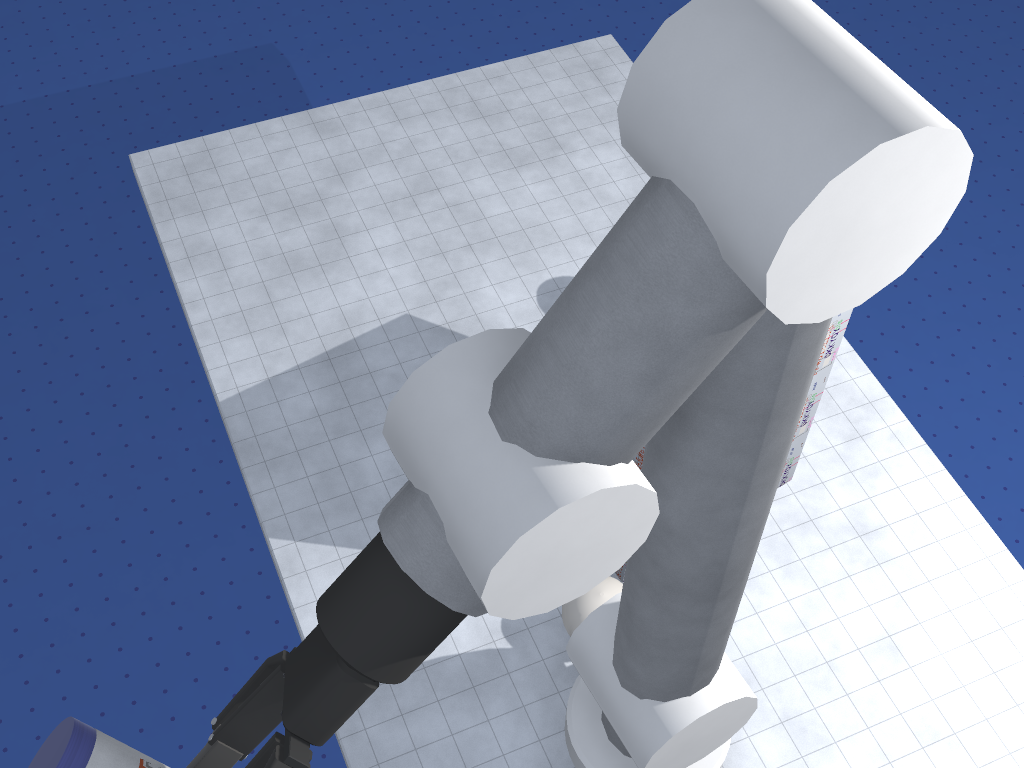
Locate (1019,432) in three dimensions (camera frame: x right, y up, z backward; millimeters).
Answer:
(893, -85, -2205)

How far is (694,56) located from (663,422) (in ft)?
0.60

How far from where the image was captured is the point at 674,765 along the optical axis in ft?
3.23

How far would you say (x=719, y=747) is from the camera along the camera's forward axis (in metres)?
1.04

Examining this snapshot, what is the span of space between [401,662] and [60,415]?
166.2cm

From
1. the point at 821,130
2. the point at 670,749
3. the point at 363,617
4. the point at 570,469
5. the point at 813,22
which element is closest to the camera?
the point at 821,130

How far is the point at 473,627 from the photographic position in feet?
3.75

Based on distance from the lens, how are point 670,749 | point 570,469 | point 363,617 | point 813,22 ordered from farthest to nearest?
point 670,749, point 363,617, point 570,469, point 813,22

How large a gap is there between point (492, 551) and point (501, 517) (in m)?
0.02

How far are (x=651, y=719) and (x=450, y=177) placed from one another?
0.78 meters

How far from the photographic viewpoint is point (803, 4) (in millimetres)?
548

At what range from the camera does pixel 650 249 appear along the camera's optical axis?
0.56 meters

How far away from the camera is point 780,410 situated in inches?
25.73

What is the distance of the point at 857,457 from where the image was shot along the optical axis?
1272 millimetres

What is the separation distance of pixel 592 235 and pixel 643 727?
0.67 metres

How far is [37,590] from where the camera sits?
1966mm

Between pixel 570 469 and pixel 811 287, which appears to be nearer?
pixel 811 287

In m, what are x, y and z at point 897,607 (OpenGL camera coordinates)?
(0.359, -0.208, -1.167)

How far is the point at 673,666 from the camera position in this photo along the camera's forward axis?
0.89 meters

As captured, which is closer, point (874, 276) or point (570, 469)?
point (874, 276)

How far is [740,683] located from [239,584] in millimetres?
1192

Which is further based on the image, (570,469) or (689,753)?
(689,753)

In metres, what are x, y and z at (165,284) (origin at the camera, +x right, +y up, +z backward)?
(-0.656, 0.188, -2.371)
